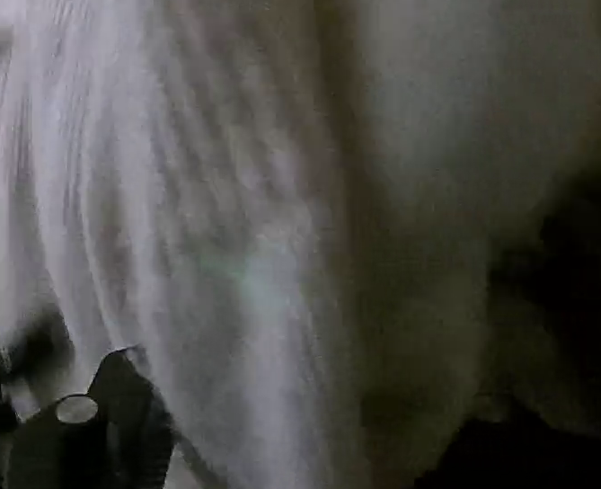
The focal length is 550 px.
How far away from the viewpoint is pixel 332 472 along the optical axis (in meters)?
0.08

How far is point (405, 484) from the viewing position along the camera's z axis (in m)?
0.08

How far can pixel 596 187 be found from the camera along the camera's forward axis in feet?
0.23

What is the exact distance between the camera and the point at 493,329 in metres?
0.09

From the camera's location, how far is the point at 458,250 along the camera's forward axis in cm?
7.8
